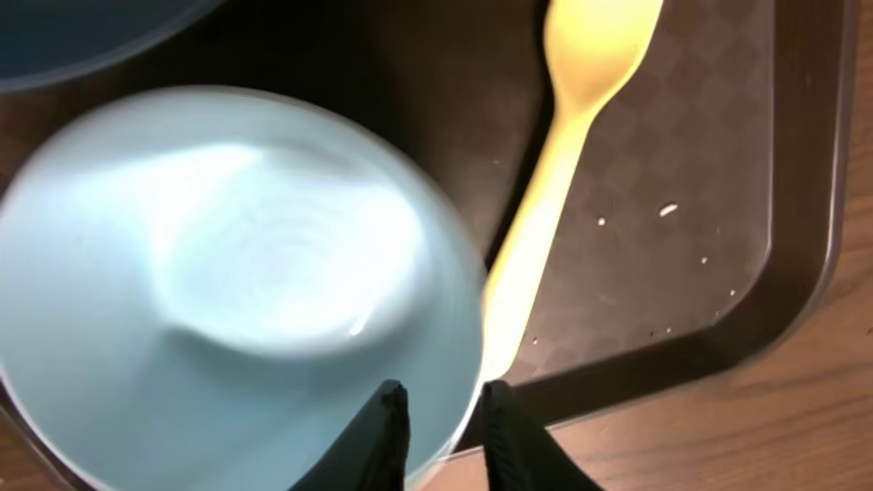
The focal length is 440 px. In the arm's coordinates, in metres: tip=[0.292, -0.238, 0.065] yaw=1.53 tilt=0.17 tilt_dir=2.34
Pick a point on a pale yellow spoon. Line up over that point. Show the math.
Pale yellow spoon: at (559, 179)
Going straight down, the gripper lands at: (417, 293)
Gap right in the image: about 0.047 m
Gap up in the image: about 0.037 m
Image right, in the arm's axes = (cos(yaw), sin(yaw)) = (cos(1.53), sin(1.53)) = (0.041, 0.999)
Image up, in the arm's axes = (-sin(yaw), cos(yaw)) = (-0.999, 0.041)
Move = gap right * image right + gap up * image up = 0.047 * (0.041, 0.999) + 0.037 * (-0.999, 0.041) = (-0.035, 0.048) m
Target = tip + move = (0.292, -0.238) + (-0.035, 0.048) = (0.257, -0.190) m
Distance to move = sqrt((-0.035)^2 + 0.048^2) = 0.059 m
Lined up already (within 0.02 m)? 0.059 >= 0.02, so no
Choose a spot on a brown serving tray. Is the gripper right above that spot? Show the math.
Brown serving tray: at (682, 246)
Going straight down, the gripper lands at: (417, 293)
Gap right in the image: about 0.101 m
Gap up in the image: about 0.010 m
Image right, in the arm's axes = (cos(yaw), sin(yaw)) = (cos(1.53), sin(1.53)) = (0.041, 0.999)
Image up, in the arm's axes = (-sin(yaw), cos(yaw)) = (-0.999, 0.041)
Move = gap right * image right + gap up * image up = 0.101 * (0.041, 0.999) + 0.010 * (-0.999, 0.041) = (-0.006, 0.101) m
Target = tip + move = (0.292, -0.238) + (-0.006, 0.101) = (0.286, -0.137) m
Distance to move = sqrt((-0.006)^2 + 0.101^2) = 0.101 m
Lined up (within 0.02 m)? 0.101 >= 0.02, so no
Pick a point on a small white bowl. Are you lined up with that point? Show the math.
Small white bowl: at (233, 274)
Going straight down, the gripper lands at: (417, 293)
Gap right in the image: about -0.060 m
Gap up in the image: about 0.006 m
Image right, in the arm's axes = (cos(yaw), sin(yaw)) = (cos(1.53), sin(1.53)) = (0.041, 0.999)
Image up, in the arm's axes = (-sin(yaw), cos(yaw)) = (-0.999, 0.041)
Move = gap right * image right + gap up * image up = -0.060 * (0.041, 0.999) + 0.006 * (-0.999, 0.041) = (-0.008, -0.060) m
Target = tip + move = (0.292, -0.238) + (-0.008, -0.060) = (0.284, -0.298) m
Distance to move = sqrt((-0.008)^2 + (-0.060)^2) = 0.061 m
Lined up (within 0.02 m)? 0.061 >= 0.02, so no
